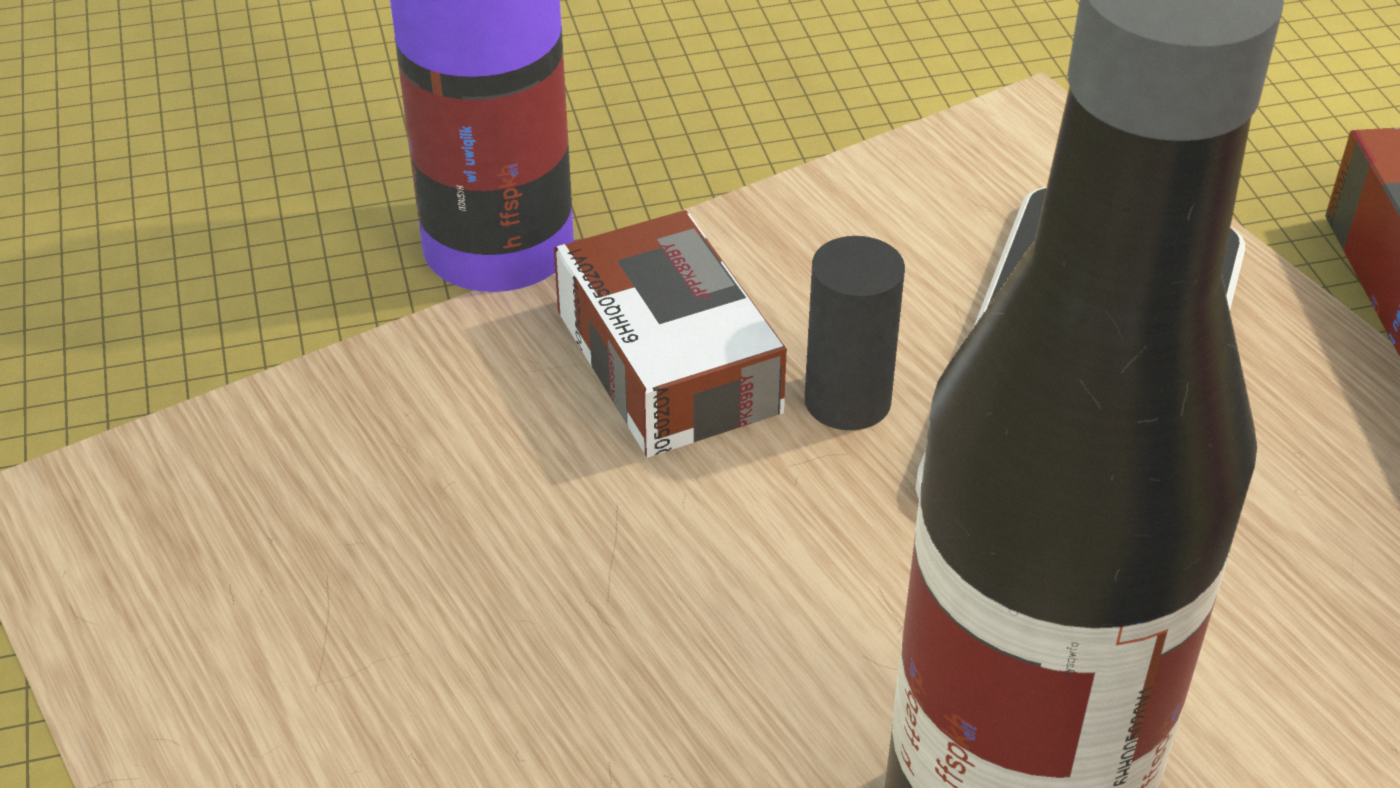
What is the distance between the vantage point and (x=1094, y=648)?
13.77 inches

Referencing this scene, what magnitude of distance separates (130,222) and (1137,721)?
0.382 metres

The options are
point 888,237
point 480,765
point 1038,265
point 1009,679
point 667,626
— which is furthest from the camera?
point 888,237

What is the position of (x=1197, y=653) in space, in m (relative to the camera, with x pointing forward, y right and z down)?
(0.373, 0.098, 0.051)

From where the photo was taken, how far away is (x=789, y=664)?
0.483 meters

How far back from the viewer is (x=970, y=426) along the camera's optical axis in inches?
13.29

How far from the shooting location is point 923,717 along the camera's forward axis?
39.1 centimetres

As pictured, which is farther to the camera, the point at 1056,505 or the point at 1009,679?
the point at 1009,679

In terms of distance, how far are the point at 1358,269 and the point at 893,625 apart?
0.684ft

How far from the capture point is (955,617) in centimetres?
36.2

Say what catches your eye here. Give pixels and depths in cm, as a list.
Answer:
- box (669,332): 53.4 cm

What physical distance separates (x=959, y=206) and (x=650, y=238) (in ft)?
0.376

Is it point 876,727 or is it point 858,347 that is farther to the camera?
point 858,347

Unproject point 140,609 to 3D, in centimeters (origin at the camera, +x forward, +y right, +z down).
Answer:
(49.6, -14.7, 5.7)

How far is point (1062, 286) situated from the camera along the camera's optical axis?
315 mm

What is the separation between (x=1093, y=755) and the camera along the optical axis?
1.228 feet

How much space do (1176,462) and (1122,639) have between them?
1.63 inches

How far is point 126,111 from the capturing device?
2.150 feet
